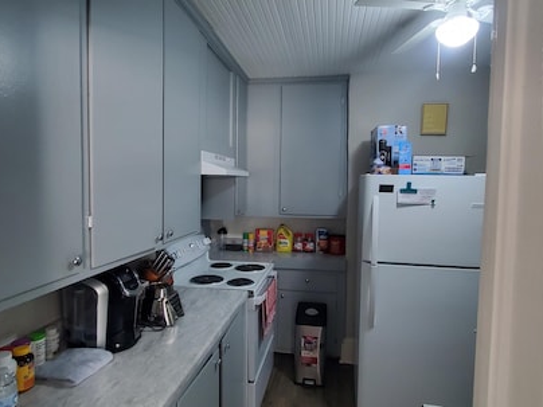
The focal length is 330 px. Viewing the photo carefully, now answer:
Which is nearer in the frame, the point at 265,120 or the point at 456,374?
the point at 456,374

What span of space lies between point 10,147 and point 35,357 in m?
0.77

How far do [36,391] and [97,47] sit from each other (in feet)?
3.53

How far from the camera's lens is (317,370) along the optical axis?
243cm

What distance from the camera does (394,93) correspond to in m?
2.68

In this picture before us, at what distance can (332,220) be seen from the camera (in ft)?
9.90

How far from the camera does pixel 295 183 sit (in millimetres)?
2886

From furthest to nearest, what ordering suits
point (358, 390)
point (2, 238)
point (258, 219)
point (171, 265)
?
point (258, 219) > point (358, 390) > point (171, 265) > point (2, 238)

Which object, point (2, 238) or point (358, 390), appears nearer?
point (2, 238)

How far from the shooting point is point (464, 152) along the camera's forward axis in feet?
8.49

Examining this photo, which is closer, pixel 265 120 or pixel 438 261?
pixel 438 261

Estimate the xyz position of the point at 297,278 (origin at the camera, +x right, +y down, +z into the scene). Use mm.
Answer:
(220, 625, 2761)

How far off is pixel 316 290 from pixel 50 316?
1.93 meters

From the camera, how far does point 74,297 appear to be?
4.15ft

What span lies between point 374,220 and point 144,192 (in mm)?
1320

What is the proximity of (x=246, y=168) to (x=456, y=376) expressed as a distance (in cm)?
213

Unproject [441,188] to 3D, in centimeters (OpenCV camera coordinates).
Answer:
(100, -9, 195)

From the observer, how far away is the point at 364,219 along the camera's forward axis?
82.9 inches

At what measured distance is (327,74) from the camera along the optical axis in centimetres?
275

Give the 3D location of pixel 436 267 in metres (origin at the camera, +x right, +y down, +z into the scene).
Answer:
(0.98, 0.38, 1.97)

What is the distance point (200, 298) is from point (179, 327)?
0.36 meters

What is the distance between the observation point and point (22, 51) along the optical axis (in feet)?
2.64

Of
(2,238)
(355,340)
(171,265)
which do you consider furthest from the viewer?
(355,340)
